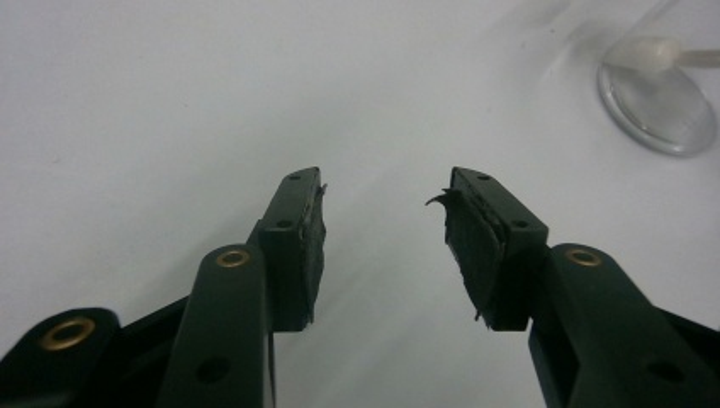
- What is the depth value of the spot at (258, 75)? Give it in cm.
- The spot at (258, 75) sits about 17.7 centimetres away.
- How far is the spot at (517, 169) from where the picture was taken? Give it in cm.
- About 18.2 centimetres from the camera.
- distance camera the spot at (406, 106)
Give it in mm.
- Its depth is about 184 millimetres.
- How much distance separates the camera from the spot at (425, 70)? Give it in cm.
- 19.5 centimetres from the camera.
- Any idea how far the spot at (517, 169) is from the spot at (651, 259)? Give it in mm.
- Around 76 millimetres, point to point.
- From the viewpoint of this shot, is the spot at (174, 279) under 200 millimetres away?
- Yes
